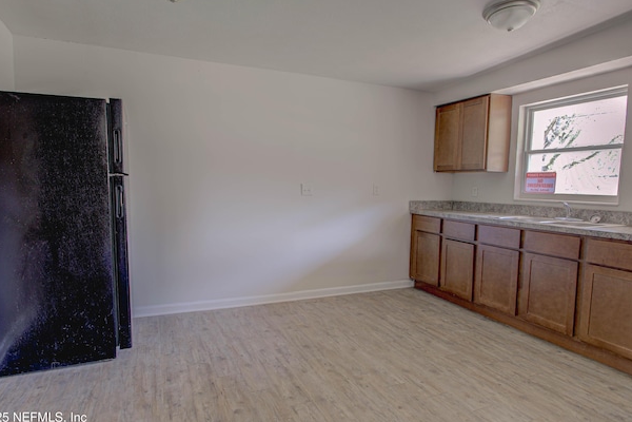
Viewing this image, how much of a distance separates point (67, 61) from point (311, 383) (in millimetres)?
2976

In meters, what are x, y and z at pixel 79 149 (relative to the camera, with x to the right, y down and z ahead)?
(-1.45, -0.38, 2.12)

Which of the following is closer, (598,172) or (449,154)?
(598,172)

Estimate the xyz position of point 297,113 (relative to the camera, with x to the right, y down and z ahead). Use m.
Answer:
(-0.19, -0.96, 3.49)

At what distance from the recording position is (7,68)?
97.2 inches

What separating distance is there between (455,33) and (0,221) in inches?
123

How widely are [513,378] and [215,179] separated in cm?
271

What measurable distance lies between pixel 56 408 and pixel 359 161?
3134mm

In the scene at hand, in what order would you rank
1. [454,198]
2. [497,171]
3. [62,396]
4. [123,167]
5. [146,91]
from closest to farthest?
[62,396]
[123,167]
[146,91]
[497,171]
[454,198]

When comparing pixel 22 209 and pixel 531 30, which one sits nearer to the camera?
pixel 22 209

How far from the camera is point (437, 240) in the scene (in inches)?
146

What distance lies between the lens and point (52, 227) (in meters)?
2.09

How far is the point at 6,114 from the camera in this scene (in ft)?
6.49

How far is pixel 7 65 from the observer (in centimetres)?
247

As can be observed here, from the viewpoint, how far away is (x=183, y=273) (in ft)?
10.4

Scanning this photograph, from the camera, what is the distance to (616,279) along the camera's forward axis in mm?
2266

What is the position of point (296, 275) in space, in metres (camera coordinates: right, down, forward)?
(-0.20, 0.66, 3.60)

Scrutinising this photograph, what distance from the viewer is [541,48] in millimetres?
2780

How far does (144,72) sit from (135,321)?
6.88 ft

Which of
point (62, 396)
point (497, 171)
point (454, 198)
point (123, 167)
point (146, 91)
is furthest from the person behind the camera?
point (454, 198)

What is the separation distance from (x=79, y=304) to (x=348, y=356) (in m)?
1.77

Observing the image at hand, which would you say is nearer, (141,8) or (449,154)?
(141,8)

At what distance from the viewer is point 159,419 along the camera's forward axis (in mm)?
1728
